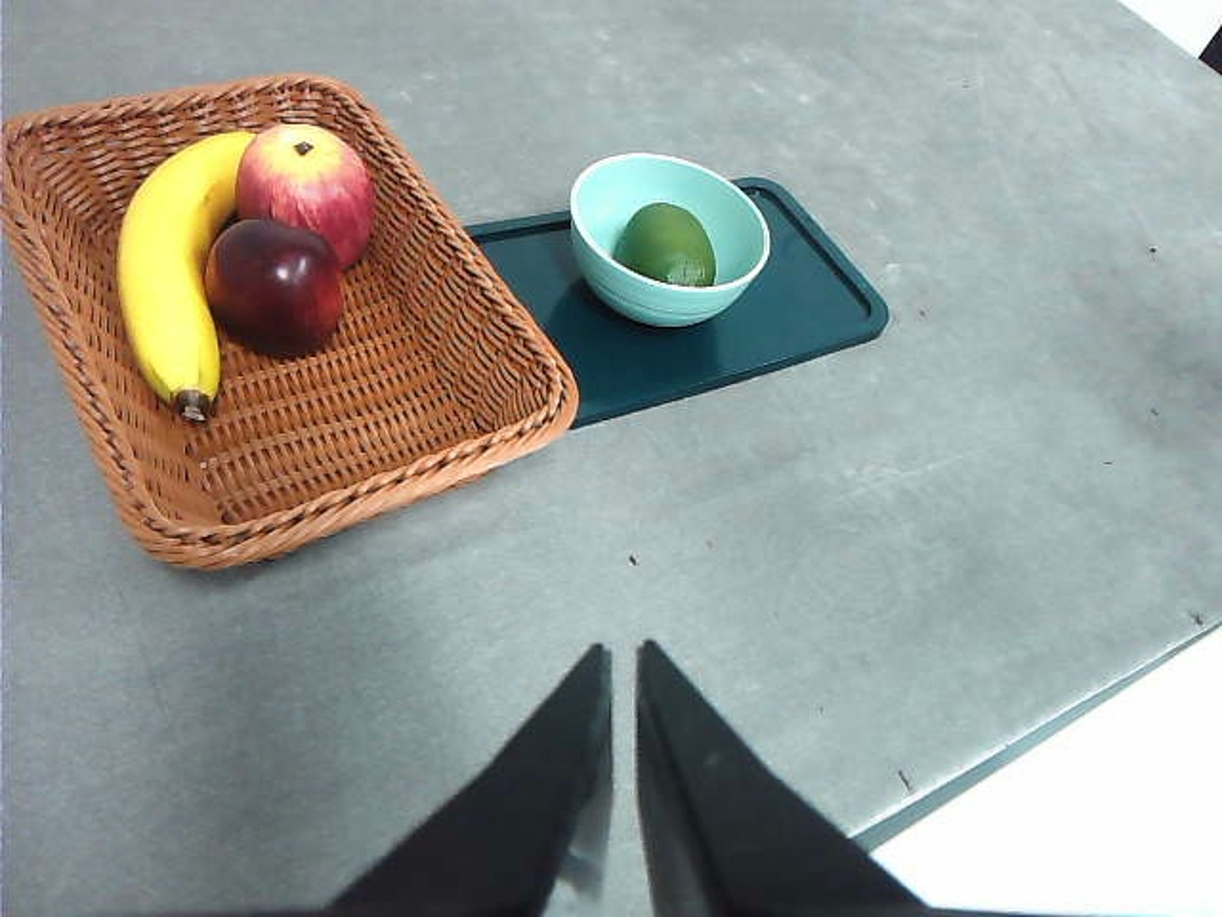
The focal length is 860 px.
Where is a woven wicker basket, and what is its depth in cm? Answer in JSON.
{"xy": [451, 411], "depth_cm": 44.9}
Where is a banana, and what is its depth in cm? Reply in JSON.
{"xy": [161, 266], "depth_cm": 40.9}
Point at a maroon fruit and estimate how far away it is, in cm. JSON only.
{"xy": [275, 283], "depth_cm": 40.5}
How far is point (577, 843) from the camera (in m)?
0.089
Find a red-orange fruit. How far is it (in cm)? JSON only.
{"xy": [306, 186], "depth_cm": 43.1}
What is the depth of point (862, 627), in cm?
43.5
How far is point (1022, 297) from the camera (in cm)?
63.1
